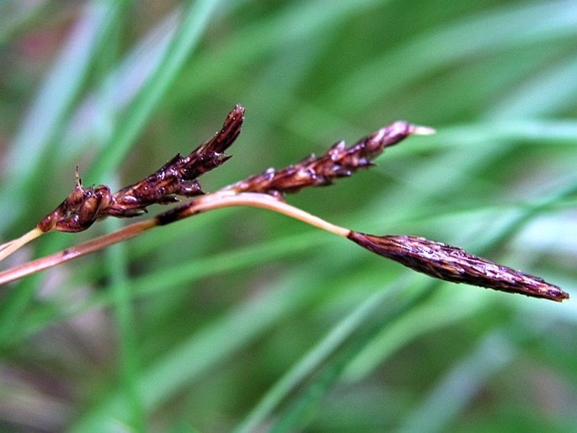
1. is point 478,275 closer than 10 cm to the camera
Yes
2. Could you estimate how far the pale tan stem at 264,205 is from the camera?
7.4 cm
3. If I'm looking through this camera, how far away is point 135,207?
6.8 cm
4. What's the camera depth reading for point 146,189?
6.8 cm
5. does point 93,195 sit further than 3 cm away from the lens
Yes
